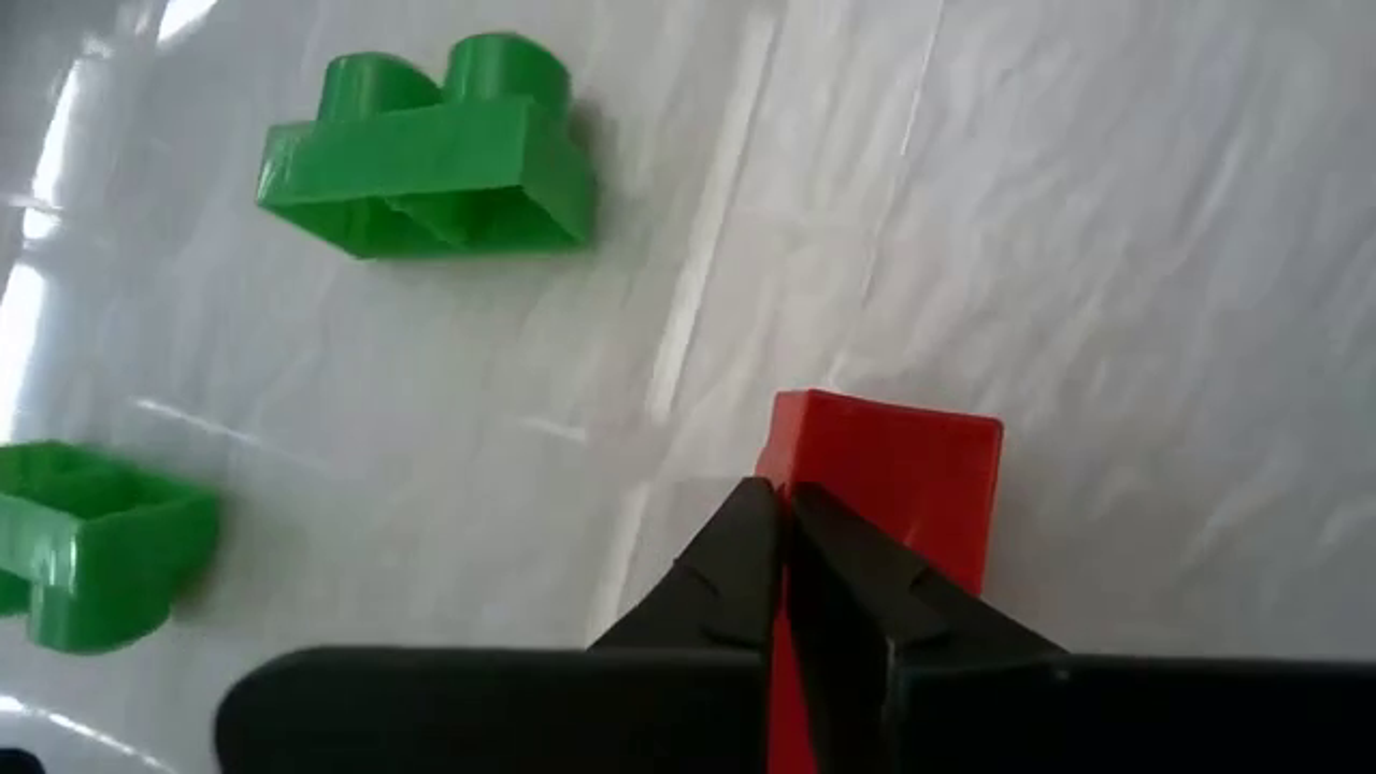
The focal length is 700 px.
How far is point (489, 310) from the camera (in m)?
0.163
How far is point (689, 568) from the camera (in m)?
0.074
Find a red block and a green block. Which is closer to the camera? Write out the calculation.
Red block: pixel (906, 461), depth ≈ 10.6 cm
Green block: pixel (426, 170), depth ≈ 13.3 cm
Comparison: 10.6 < 13.3
Closer: red block
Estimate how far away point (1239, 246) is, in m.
0.123
